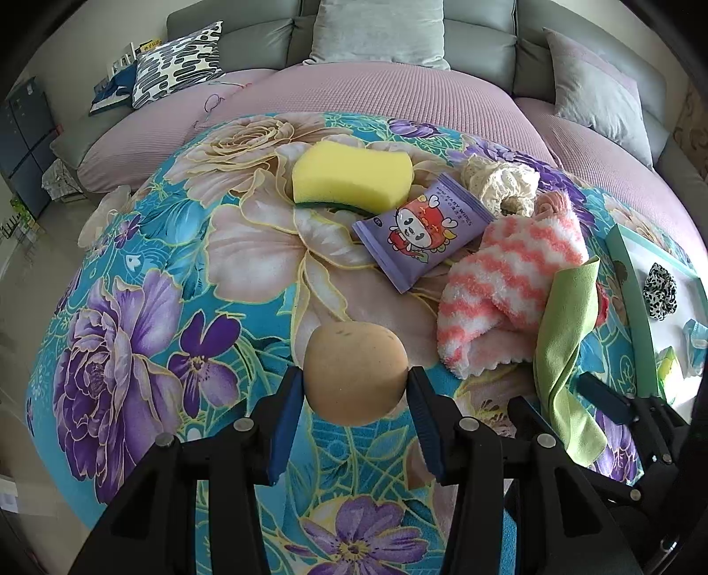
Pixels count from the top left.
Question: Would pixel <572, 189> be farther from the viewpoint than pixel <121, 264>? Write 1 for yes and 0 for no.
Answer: 1

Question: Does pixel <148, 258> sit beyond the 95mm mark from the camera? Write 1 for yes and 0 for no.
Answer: 1

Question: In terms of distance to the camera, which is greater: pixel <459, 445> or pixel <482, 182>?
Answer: pixel <482, 182>

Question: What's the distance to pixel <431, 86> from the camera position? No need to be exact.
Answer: roughly 399mm

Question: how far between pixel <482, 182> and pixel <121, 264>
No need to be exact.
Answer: roughly 349mm

